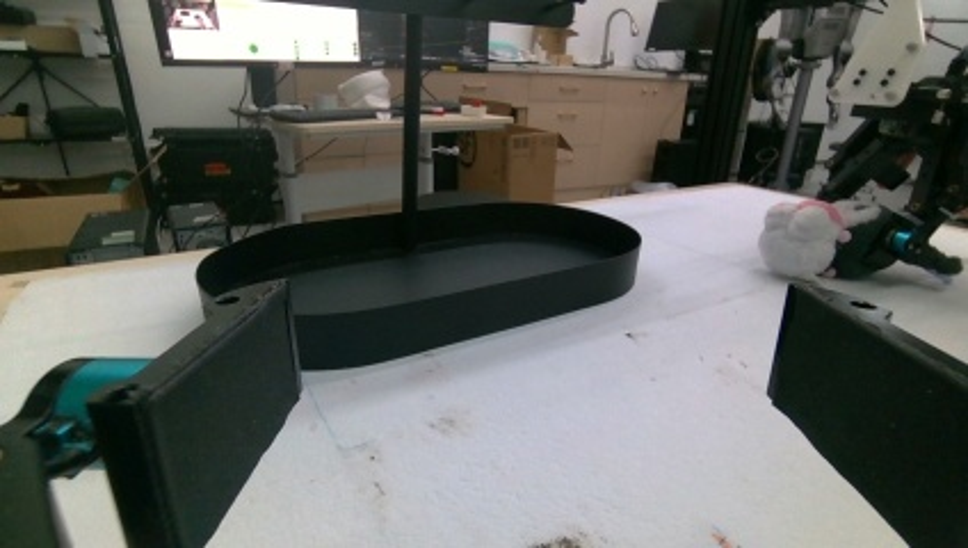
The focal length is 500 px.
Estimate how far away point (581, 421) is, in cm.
20.6
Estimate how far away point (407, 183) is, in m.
0.37
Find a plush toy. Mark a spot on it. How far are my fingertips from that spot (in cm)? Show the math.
Where the fingertips would meet: at (529, 301), depth: about 11.2 cm
Plush toy: at (809, 227), depth: about 34.6 cm
Ahead = object depth - fingertip depth = 34.6 - 11.2 = 23.4 cm
Right of the fingertips: about 22.0 cm
Down from the fingertips: about -3.8 cm
Total distance = sqrt(ahead^2 + right^2 + down^2) = sqrt(23.4^2 + 22.0^2 + (-3.8)^2) = 32.3 cm
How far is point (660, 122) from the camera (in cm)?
324.3
